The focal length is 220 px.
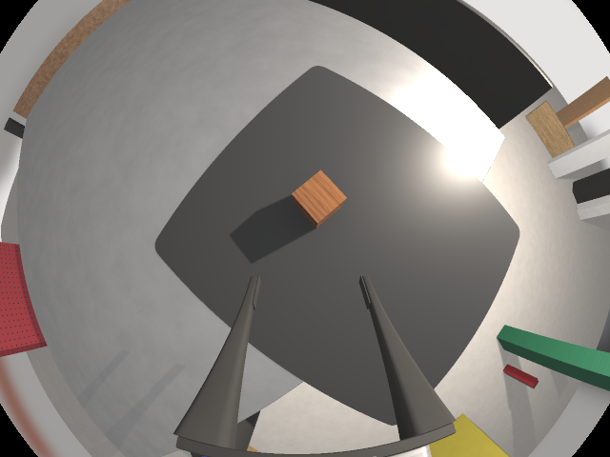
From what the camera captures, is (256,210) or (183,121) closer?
(256,210)

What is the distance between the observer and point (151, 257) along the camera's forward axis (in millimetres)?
256

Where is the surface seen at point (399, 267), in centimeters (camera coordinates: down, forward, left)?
(4.7, 24.7, -11.5)

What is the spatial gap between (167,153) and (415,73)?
438 mm

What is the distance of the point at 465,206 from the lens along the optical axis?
25.4 centimetres

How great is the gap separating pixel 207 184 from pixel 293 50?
279mm

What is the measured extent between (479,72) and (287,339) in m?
0.652

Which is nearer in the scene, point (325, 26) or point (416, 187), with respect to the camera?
point (416, 187)

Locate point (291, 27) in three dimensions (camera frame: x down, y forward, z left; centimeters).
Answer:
(-40.8, 30.9, 2.8)

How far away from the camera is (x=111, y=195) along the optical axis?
27.2cm

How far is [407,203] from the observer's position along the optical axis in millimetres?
256

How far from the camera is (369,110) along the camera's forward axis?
27.5 cm

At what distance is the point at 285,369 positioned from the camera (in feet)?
0.769

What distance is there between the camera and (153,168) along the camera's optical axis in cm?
27.4

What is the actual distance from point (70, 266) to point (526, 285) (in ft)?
7.028

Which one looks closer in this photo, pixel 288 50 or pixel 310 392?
pixel 288 50

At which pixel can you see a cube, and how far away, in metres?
(318, 198), 0.219 metres

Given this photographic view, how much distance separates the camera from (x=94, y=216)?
0.268m
